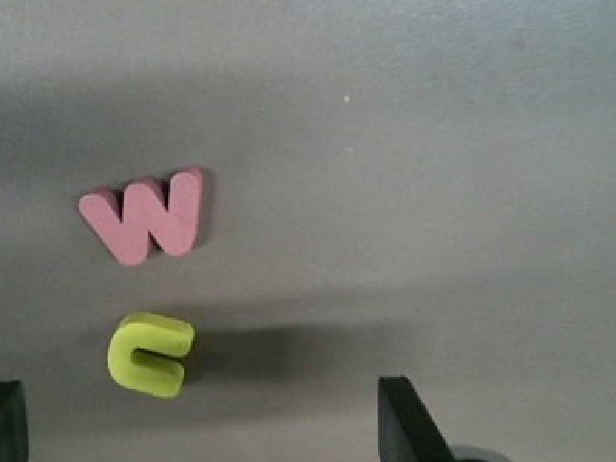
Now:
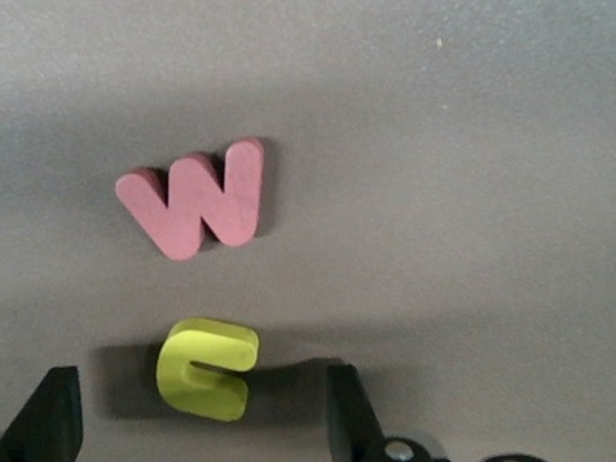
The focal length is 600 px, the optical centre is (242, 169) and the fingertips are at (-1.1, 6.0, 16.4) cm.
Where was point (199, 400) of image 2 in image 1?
[143, 380]
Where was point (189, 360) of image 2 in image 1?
[134, 347]
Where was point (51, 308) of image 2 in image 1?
[20, 299]
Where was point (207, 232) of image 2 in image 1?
[154, 244]
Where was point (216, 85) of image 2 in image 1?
[173, 103]
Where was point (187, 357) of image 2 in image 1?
[133, 345]
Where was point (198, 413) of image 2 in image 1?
[141, 390]
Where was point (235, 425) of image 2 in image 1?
[172, 399]
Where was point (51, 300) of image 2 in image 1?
[21, 292]
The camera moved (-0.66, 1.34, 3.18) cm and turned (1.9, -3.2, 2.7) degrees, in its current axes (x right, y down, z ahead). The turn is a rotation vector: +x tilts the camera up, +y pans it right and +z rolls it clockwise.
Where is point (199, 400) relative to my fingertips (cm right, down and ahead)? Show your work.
Match in image 1: (143, 380)
Lens distortion: small, but the point shifts too little to triangulate reliably
Estimated depth ~ 15.4 cm
Right of the camera = (x - centre x) * depth / focal length = (199 - 242) * 15.4 / 600 = -1.1 cm
Down from the camera = (y - centre y) * depth / focal length = (400 - 169) * 15.4 / 600 = 5.9 cm
Offset = (right, down, depth) - fingertips = (-1.1, 5.9, 15.4) - (-1.1, 6.0, 16.4) = (0.0, -0.1, -1.0) cm
Is that point where the fingertips would close? yes
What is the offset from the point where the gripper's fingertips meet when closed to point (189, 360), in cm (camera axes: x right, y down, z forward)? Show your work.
Match in image 1: (134, 347)
Lens distortion: small
With the camera's turn undone = (134, 347) rotated by (-1.9, 3.2, -2.7) degrees = (176, 371)
Disparity in x = 176 - 189 = -13 px
Pixels from centre = 176 - 242 = -66 px
Depth = (focal length * move right - pixels from centre * move ahead) / disparity = (600 * (-0.66) - (-66) * 3.18) / (-13) = (-396 - (-209.88)) / (-13) = -186.12 / (-13) = 14.3 cm
Right of the camera = (x - centre x) * depth / focal length = (189 - 242) * 14.3 / 600 = -1.3 cm
Down from the camera = (y - centre y) * depth / focal length = (360 - 169) * 14.3 / 600 = 4.6 cm
Offset = (right, down, depth) - fingertips = (-1.3, 4.6, 14.3) - (-1.1, 6.0, 16.4) = (-0.2, -1.4, -2.1) cm
Is that point where the fingertips would close? maybe
